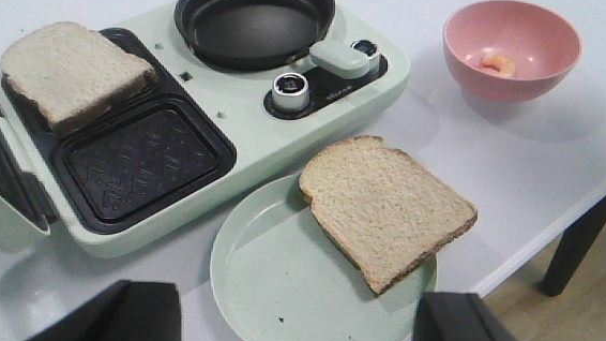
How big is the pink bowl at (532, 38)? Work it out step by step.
Real size ≈ 13.4 cm
Edges: (444, 50), (580, 50)
Size in pixels = 580 − 444 = 136 px
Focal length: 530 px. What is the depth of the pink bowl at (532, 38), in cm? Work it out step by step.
Distance = focal length × real size ÷ size in pixels = 530 × 13.4 ÷ 136 = 52.2 cm
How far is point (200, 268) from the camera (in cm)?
45.4
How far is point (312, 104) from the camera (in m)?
0.48
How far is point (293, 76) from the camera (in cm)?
47.7
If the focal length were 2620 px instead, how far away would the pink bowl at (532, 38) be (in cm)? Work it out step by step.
Distance = focal length × real size ÷ size in pixels = 2620 × 13.4 ÷ 136 = 258.1 cm
